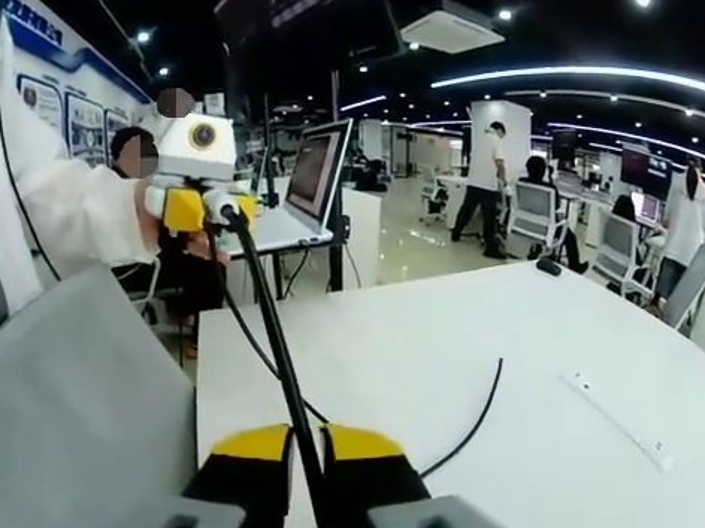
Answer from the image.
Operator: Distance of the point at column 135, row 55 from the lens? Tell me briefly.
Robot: Estimated at 243.6 centimetres.
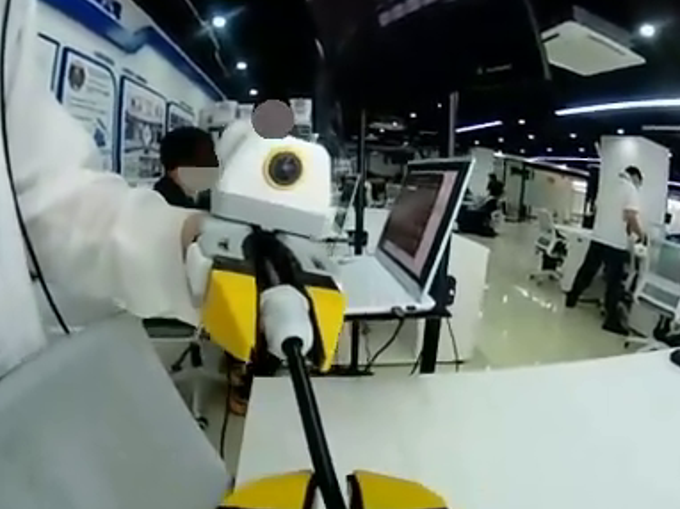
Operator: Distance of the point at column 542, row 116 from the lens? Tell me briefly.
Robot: Estimated at 494.2 centimetres.
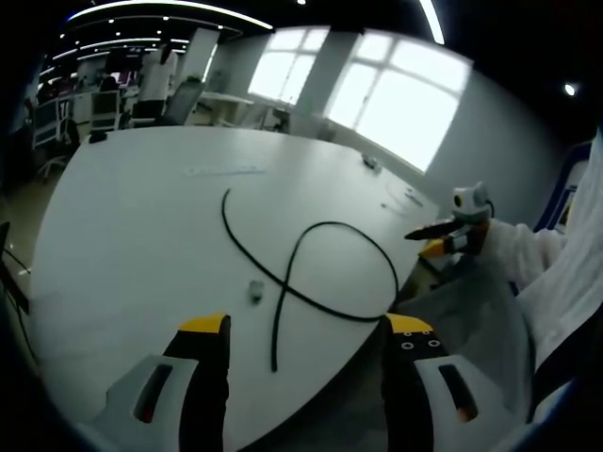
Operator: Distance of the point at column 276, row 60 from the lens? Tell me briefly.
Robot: Estimated at 285.6 centimetres.
